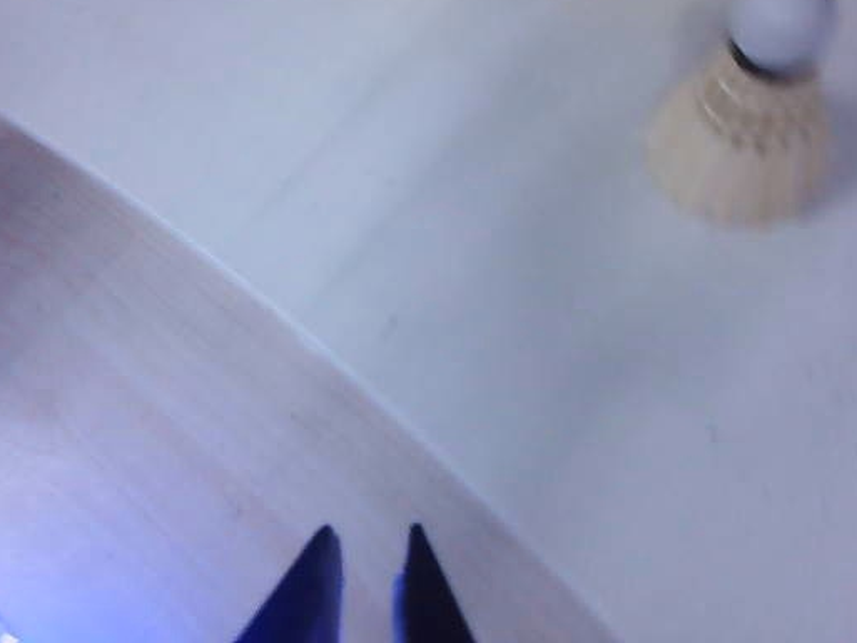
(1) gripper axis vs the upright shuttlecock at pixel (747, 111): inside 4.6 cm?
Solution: No
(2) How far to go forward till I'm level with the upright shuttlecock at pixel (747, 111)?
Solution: Close to 158 mm.
